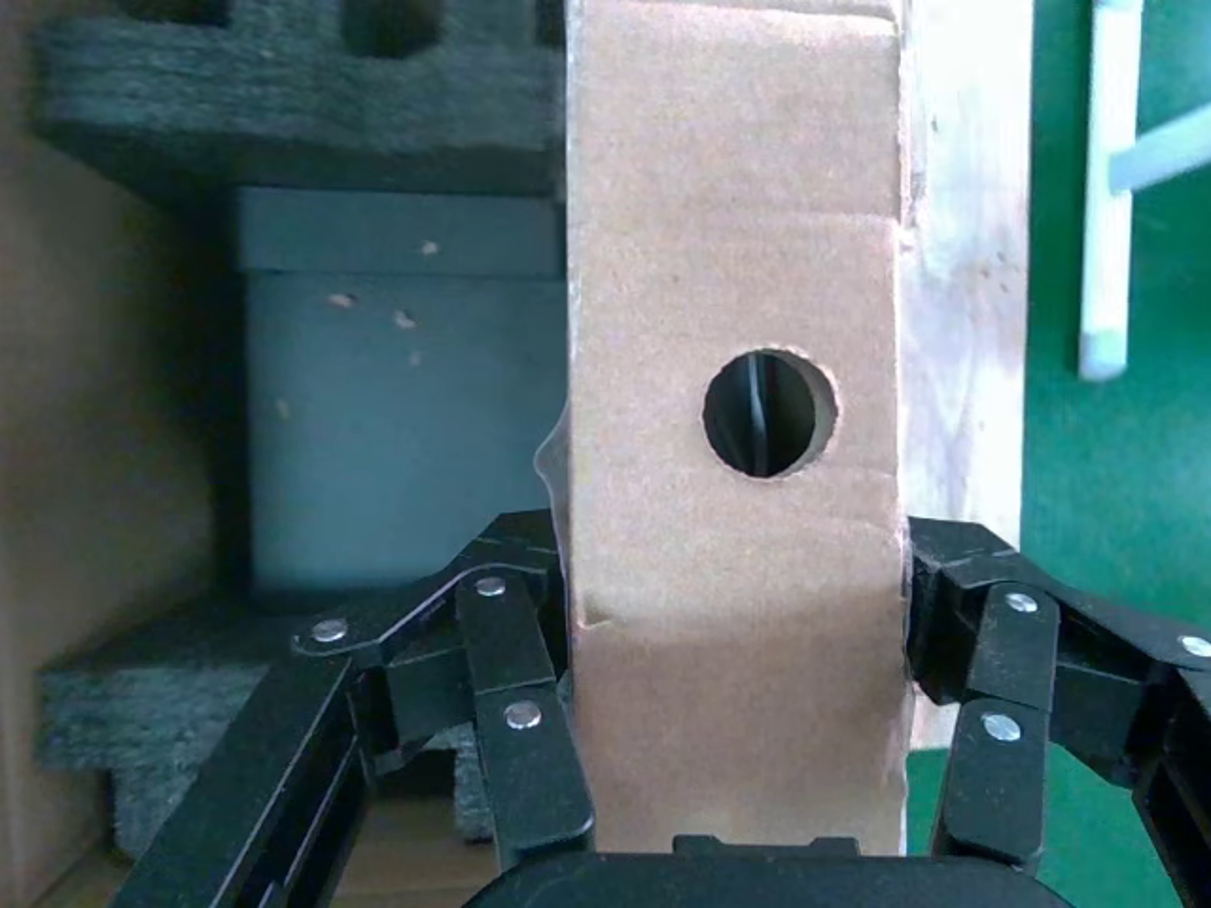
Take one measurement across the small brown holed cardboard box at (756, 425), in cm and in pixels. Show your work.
Real size ≈ 4.7 cm
Endpoints: (569, 427), (895, 425)
Size in the image = sqrt((895 - 569)^2 + (427 - 425)^2) = 326 px
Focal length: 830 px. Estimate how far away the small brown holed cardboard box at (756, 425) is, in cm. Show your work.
Depth = focal length * real size / size in the image = 830 * 4.7 / 326 = 12.0 cm
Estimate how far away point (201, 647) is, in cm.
36.0
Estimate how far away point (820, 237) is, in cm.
11.9
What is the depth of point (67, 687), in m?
0.330
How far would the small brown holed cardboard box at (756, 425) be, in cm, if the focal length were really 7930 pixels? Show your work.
Depth = focal length * real size / size in the image = 7930 * 4.7 / 326 = 114.3 cm
